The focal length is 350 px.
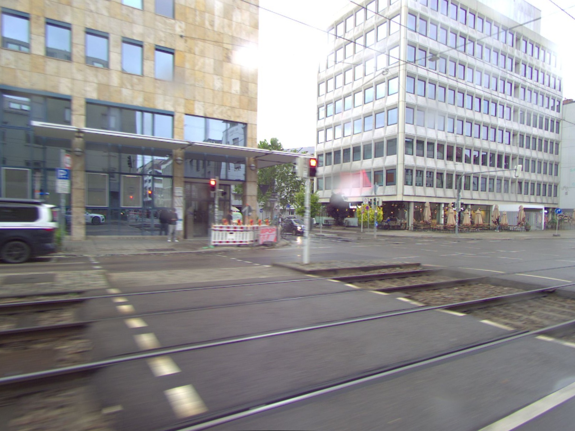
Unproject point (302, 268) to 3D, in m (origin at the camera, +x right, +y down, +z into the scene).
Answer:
(0.41, 1.38, 9.64)

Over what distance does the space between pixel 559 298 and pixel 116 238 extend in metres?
17.8

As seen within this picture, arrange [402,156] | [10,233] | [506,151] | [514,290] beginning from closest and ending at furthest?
[514,290]
[10,233]
[402,156]
[506,151]

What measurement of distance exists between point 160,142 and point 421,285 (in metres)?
14.2

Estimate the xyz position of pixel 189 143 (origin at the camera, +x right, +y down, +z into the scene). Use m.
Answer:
(-5.04, -3.57, 18.03)

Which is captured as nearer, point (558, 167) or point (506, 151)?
point (506, 151)

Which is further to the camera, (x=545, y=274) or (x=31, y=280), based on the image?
(x=545, y=274)

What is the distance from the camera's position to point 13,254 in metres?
10.7

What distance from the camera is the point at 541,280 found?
30.5ft

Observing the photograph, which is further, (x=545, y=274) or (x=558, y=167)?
(x=558, y=167)

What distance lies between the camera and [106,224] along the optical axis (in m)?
17.9

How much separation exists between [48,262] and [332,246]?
12.5 m

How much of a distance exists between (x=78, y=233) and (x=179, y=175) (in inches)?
228

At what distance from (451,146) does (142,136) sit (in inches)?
1561

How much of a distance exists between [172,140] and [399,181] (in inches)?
1136

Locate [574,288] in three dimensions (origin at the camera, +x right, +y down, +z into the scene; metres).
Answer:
(6.61, 1.62, 8.37)

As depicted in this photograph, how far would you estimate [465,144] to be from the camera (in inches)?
1822

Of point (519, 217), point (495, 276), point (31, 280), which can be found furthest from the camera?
point (519, 217)

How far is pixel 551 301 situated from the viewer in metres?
7.72

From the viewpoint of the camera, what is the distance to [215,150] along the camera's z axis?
20.2m

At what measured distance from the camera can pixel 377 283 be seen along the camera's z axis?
9205mm

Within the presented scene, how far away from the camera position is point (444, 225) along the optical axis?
37845 mm

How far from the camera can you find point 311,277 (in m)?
8.47
